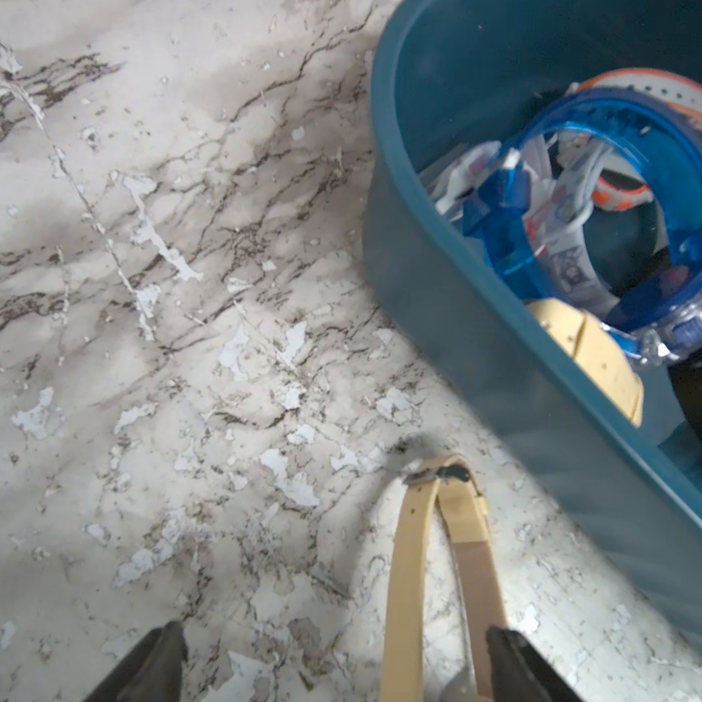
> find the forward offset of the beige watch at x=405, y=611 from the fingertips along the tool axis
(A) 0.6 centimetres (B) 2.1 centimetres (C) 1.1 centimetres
B
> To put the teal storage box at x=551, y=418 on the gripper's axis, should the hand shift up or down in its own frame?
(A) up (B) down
A
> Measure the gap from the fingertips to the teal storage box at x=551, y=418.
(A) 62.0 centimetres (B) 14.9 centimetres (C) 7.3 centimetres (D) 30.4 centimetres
C
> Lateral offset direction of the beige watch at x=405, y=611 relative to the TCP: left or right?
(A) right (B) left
A
